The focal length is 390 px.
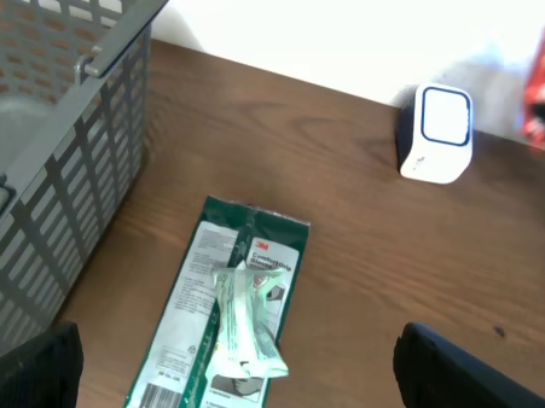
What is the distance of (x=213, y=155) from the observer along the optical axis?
558 millimetres

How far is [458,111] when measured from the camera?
582 mm

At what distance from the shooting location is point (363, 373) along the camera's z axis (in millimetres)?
451

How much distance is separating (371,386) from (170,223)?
0.302 meters

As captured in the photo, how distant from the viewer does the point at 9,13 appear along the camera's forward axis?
0.395m

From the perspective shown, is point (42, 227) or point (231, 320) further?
point (231, 320)

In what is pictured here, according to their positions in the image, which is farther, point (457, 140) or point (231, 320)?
point (457, 140)

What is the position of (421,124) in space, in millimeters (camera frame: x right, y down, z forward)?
(205, -110, 568)

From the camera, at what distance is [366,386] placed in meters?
0.444

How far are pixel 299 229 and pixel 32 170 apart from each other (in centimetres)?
36.6

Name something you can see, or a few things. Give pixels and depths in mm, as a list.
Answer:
- green pack (233, 308): 408 mm

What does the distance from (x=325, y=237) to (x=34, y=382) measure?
471 millimetres

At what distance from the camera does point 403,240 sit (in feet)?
1.807

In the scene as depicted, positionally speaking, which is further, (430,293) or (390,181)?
(390,181)

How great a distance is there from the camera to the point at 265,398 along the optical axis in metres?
0.406

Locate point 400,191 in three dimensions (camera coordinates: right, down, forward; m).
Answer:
(0.185, -0.019, 0.594)

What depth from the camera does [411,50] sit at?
1.954 feet

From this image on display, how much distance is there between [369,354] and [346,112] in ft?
1.229
